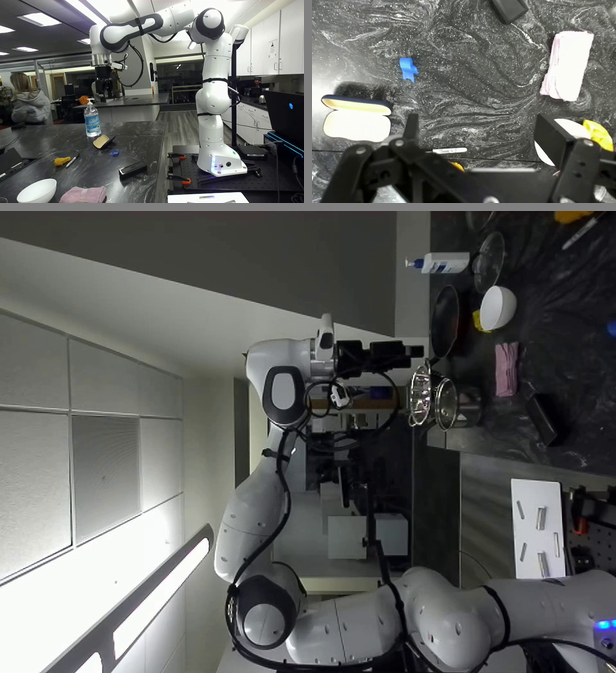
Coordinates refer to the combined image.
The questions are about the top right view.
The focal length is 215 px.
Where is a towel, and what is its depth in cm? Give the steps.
Position in the image: (567, 65)
Edge pixels: (557, 99), (575, 31)
Apparent size = sqrt((575 - 557)^2 + (99 - 31)^2) = 70 px
Real size ≈ 14.3 cm
Depth = focal length * real size / apparent size = 215 * 14.3 / 70 = 43.9 cm
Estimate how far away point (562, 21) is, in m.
0.446
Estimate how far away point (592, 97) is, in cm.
50.4
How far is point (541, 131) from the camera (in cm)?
15.1
